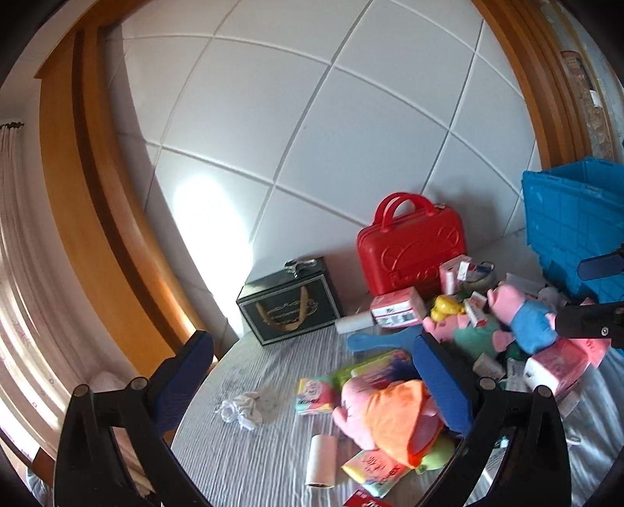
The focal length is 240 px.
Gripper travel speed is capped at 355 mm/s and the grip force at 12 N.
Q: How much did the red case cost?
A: The photo can't tell me that.
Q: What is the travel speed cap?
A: 355 mm/s
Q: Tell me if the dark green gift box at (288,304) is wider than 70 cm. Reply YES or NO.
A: NO
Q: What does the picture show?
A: A robot gripper's view of a table cluttered with plush toys, small boxes and packets, with a red case at the back.
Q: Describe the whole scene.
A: A table with a wrinkled silvery cover holds a pile of pink plush toys, packets, small boxes and white rolls. Behind them stand a dark box and a red case with a handle, with a blue crate to the right. The wall is white and padded-looking with wooden trim, and black gripper fingers with blue pads reach in from below.
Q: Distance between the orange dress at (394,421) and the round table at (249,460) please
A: about 32.2 cm
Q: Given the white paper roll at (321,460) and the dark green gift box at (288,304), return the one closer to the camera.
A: the white paper roll
